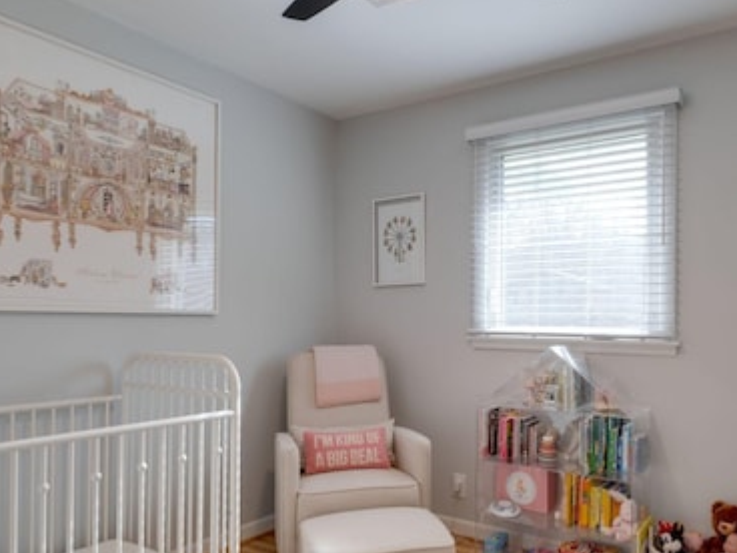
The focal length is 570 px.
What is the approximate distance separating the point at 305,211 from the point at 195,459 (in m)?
1.52

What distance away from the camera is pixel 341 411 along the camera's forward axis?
9.78 ft

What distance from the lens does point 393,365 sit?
11.0ft

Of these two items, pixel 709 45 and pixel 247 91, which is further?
pixel 247 91

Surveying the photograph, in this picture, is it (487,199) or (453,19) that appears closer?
(453,19)

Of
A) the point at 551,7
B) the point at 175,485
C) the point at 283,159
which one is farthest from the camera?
the point at 283,159

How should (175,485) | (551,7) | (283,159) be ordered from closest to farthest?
(551,7), (175,485), (283,159)

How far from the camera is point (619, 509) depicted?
229cm

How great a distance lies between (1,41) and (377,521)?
88.0 inches

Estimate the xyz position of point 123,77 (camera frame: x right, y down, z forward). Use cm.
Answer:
(-103, -84, 271)

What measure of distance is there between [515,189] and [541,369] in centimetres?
95

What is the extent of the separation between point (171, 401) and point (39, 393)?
1.62 feet

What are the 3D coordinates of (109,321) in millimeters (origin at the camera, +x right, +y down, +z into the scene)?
(-1089, 206, 2615)

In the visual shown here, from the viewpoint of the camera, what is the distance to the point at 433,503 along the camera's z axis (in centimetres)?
312

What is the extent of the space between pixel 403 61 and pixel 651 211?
4.54ft

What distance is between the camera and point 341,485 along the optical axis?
2422 mm

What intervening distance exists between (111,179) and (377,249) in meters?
1.43

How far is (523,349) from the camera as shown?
2.83 meters

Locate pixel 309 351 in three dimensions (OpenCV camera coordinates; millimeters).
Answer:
(-300, 413, 3118)

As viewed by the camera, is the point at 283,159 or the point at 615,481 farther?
the point at 283,159

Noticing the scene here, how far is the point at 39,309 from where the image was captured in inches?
94.0

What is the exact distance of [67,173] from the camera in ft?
8.24

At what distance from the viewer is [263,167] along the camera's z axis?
10.8ft
